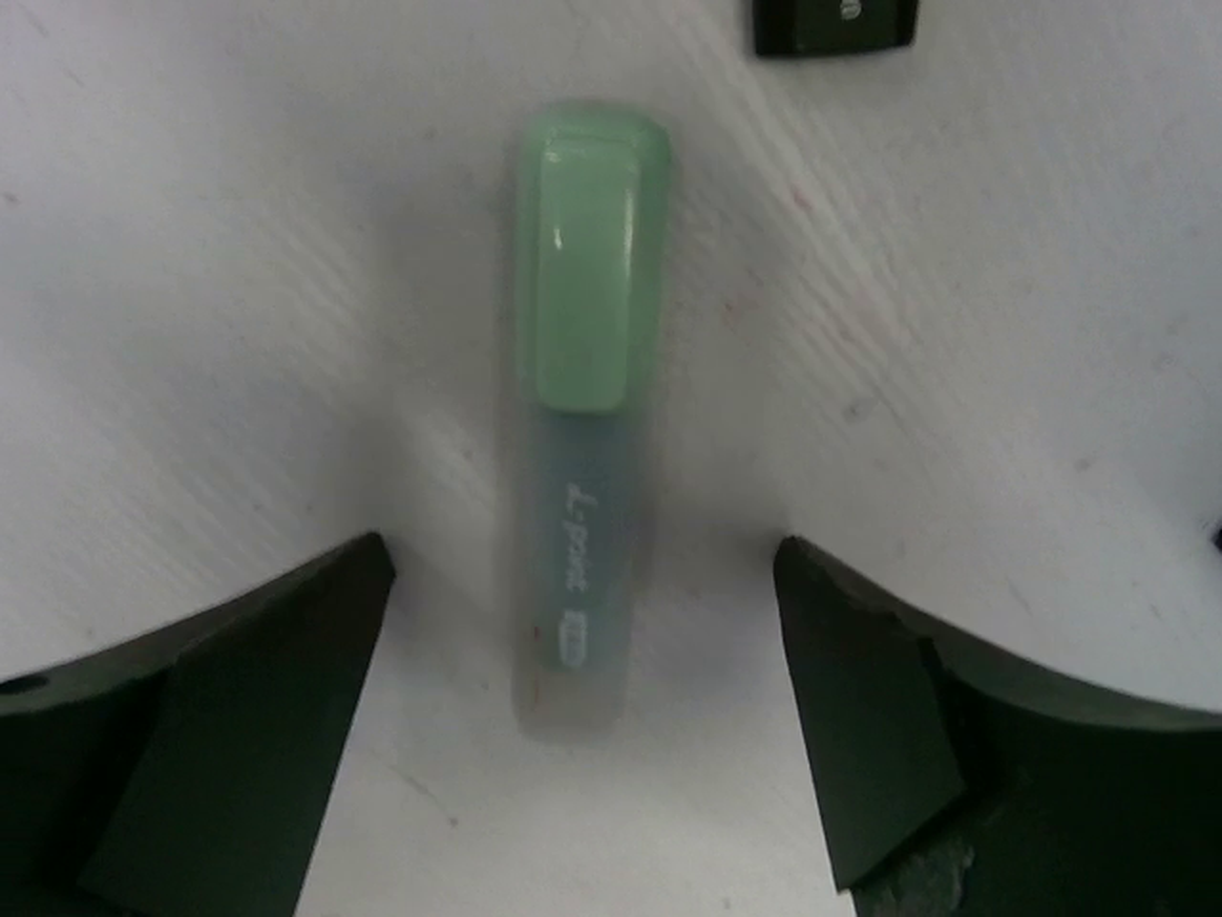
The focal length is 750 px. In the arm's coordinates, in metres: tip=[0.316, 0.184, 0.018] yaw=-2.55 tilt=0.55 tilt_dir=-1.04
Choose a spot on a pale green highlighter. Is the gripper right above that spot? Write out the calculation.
Pale green highlighter: pixel (583, 459)
Going straight down, the gripper lands at: (579, 553)
Error right in the image ≈ 0.002 m
Error up in the image ≈ 0.024 m
Image right, in the arm's axes = (cos(yaw), sin(yaw)) = (cos(-2.55), sin(-2.55)) = (-0.830, -0.558)
Image up, in the arm's axes = (-sin(yaw), cos(yaw)) = (0.558, -0.830)
Move = error right × image right + error up × image up = 0.002 × (-0.830, -0.558) + 0.024 × (0.558, -0.830) = (0.012, -0.021) m
New position = tip + move = (0.316, 0.184) + (0.012, -0.021) = (0.328, 0.163) m
Distance to move = √(0.012² + (-0.021)²) = 0.024 m
Lined up (within 0.02 m)? 0.024 ≥ 0.02, so no
